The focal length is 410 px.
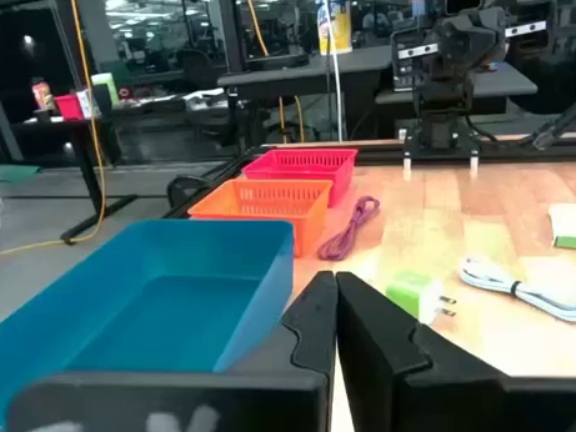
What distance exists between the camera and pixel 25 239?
275.3cm

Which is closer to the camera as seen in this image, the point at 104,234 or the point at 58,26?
the point at 104,234

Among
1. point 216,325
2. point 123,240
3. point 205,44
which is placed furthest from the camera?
point 205,44

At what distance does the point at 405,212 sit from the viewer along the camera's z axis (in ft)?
1.770

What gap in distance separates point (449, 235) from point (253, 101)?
806 mm

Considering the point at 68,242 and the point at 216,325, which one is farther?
the point at 68,242

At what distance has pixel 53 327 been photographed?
0.334 meters

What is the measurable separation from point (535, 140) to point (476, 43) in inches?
11.07

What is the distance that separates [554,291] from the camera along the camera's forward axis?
1.117ft

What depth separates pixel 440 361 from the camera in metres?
0.060

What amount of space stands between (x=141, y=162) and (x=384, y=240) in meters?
3.862

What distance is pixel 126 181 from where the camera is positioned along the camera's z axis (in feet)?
11.907

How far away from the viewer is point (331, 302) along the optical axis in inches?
3.31

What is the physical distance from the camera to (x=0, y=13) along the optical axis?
145.30 inches

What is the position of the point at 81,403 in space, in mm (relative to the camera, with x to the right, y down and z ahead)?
(-18, 17, 35)

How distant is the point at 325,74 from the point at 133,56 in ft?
10.609

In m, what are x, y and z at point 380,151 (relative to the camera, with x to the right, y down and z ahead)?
(0.172, -0.120, 0.757)

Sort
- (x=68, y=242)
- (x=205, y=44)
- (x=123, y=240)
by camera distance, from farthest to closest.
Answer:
(x=205, y=44), (x=68, y=242), (x=123, y=240)

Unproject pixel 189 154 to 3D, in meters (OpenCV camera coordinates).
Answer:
(-0.922, -0.577, 3.782)

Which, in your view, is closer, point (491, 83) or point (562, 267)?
point (562, 267)

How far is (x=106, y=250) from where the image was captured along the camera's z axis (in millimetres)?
399

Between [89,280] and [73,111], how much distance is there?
2.237m

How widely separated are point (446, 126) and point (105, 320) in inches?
22.56
